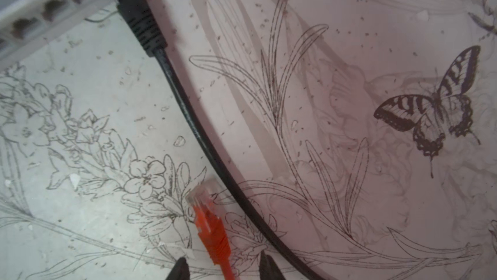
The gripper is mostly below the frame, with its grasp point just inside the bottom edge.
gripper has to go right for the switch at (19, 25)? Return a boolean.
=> False
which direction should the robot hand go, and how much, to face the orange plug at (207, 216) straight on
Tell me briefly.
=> It needs 0.8 cm left and 1.2 cm up.
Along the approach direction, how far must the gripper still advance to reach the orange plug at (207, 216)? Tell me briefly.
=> Looks like 2.0 cm.
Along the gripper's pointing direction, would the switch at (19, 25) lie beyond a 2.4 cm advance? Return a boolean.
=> True
